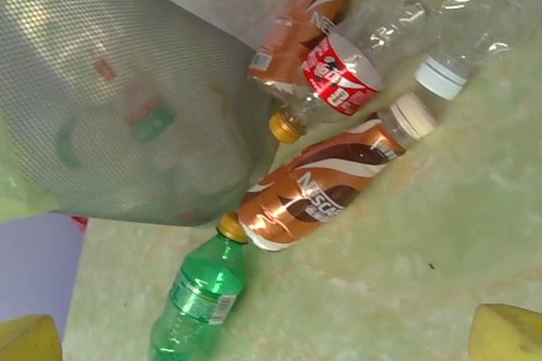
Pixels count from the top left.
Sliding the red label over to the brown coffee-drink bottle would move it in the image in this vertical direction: down.
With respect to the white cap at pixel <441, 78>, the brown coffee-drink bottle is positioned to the left in the frame.
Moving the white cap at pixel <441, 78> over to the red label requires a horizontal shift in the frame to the left.
